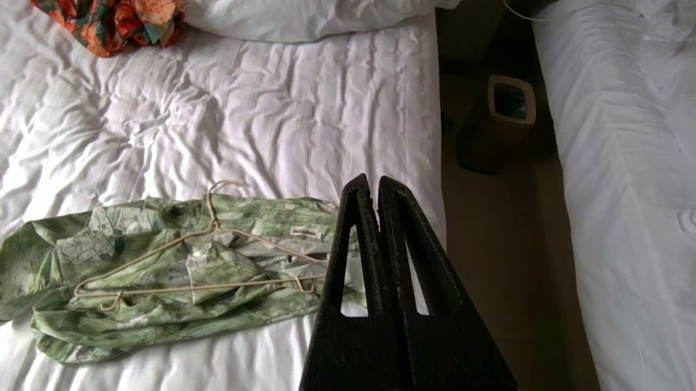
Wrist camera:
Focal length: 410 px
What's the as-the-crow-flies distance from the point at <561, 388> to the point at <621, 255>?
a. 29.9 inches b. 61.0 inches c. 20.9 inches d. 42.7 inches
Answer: c. 20.9 inches
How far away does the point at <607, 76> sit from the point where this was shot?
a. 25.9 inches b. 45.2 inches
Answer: b. 45.2 inches
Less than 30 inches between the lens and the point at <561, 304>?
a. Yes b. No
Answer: b. No
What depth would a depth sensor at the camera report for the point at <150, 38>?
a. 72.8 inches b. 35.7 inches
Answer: b. 35.7 inches
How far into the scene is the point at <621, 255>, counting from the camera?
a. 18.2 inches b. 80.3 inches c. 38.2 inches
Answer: c. 38.2 inches
